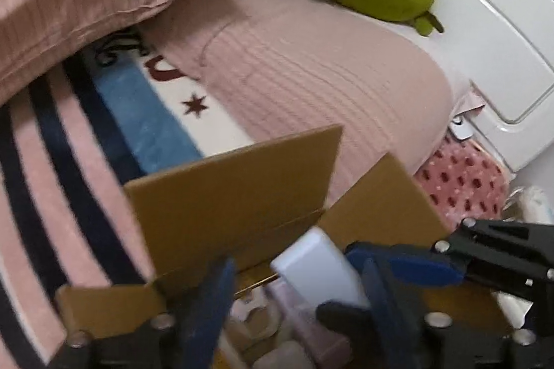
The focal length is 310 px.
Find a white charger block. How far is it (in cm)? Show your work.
Location: (314, 267)
Endpoints: (304, 298), (347, 261)
Size in pixels = sqrt((347 - 304)**2 + (298 - 261)**2) = 57 px
Real size ~ 2.6 cm
Depth = focal length * real size / size in pixels = 310 * 2.6 / 57 = 14.1 cm
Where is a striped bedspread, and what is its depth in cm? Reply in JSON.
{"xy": [40, 148], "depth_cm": 25.4}
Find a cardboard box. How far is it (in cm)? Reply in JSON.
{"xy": [245, 203], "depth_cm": 16.8}
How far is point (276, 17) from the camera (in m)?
0.397
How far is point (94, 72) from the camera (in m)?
0.330
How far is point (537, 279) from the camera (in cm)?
10.8
